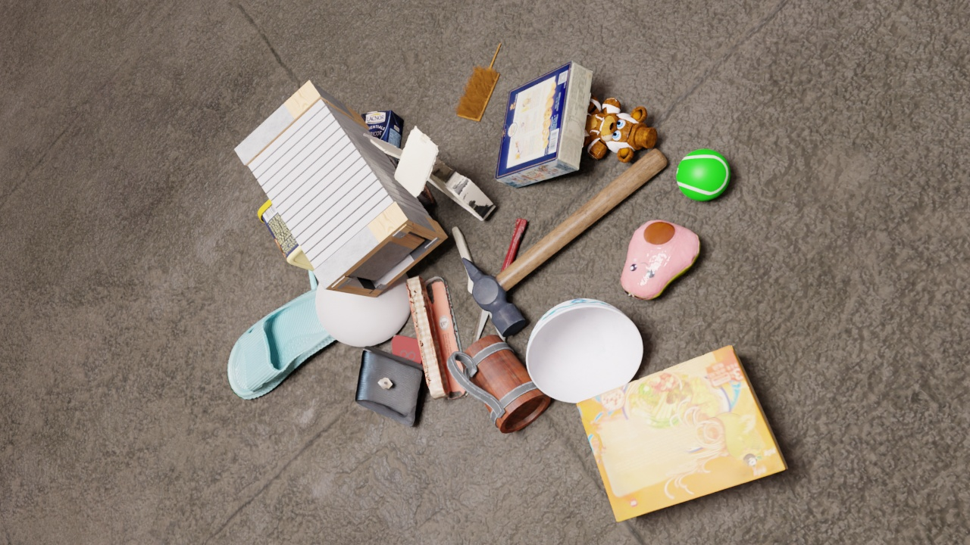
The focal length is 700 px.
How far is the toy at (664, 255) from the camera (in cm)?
88.7
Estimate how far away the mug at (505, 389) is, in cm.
91.4
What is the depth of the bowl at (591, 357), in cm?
88.4
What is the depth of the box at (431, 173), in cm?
99.0
